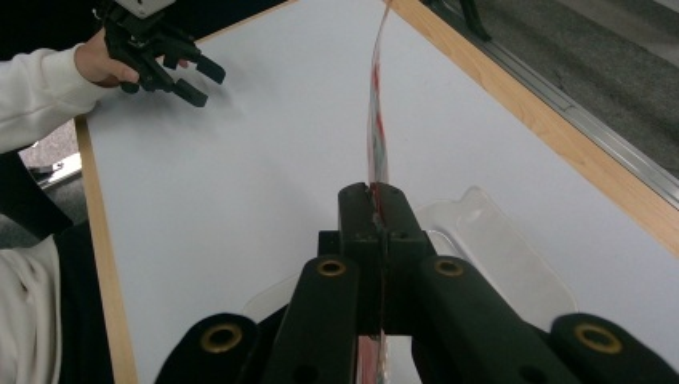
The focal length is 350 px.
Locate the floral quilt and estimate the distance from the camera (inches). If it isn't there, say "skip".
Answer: skip
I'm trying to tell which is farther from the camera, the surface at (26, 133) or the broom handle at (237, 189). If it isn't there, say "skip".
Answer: skip
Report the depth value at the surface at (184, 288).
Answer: 14.7 inches
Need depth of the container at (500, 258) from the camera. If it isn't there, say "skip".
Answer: 12.8 inches
